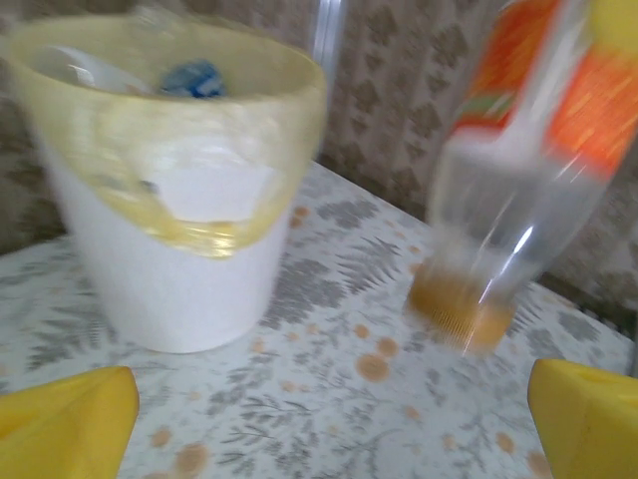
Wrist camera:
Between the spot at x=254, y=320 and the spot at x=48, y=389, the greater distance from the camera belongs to the spot at x=254, y=320.
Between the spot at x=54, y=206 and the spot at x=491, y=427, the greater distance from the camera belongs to the spot at x=54, y=206.
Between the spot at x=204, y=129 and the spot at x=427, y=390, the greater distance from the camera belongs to the spot at x=427, y=390.
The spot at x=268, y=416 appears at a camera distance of 0.403 m.
